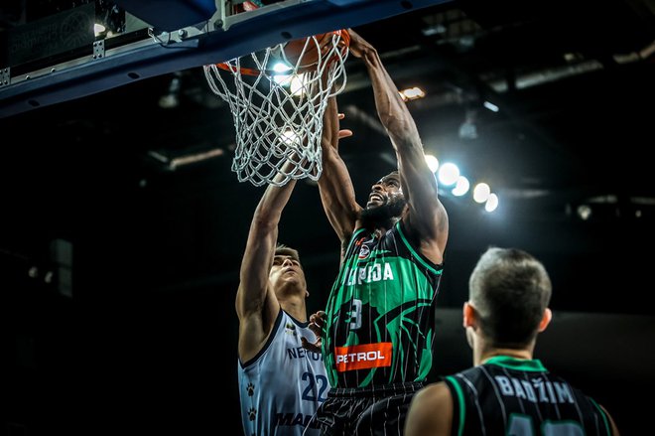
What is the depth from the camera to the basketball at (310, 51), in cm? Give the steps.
Opposite edges: (283, 50), (331, 39)
Real size parallel to the image plane ≈ 22.6 cm
Size in pixels = √((331 − 283)² + (50 − 39)²) = 49 px
Focal length ≈ 860 px
Depth = focal length × real size ÷ size in pixels = 860 × 22.6 ÷ 49 = 396.7 cm
